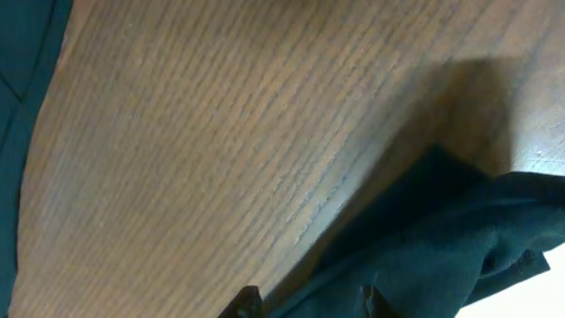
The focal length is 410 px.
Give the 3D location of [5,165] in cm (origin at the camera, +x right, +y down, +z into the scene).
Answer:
(-14.8, 0.4, 22.8)

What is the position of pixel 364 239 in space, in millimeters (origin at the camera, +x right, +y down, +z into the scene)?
(37, 36, 181)

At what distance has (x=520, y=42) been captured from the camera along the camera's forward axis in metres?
0.14

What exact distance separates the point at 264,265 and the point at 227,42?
10.7cm

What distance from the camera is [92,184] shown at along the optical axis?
0.712 feet

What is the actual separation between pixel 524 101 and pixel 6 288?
0.30 meters

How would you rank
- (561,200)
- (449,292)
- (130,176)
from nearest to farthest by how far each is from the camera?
(561,200) → (449,292) → (130,176)

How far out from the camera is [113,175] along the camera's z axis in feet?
0.69

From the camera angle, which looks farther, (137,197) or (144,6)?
(137,197)

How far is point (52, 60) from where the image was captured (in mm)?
199

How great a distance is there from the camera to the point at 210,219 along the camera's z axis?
0.668 feet

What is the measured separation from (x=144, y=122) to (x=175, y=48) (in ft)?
0.13

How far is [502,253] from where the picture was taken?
5.78 inches

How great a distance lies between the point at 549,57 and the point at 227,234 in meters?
0.16

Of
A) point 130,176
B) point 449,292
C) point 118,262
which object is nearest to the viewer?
point 449,292

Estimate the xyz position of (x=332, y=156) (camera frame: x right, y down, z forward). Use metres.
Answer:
(0.022, -0.001, 0.176)

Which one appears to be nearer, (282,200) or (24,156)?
(282,200)

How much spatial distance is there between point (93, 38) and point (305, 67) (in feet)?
0.32

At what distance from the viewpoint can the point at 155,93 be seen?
19.0cm

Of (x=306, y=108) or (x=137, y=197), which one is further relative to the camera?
(x=137, y=197)

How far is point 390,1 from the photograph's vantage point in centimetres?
15.0

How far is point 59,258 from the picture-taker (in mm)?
241
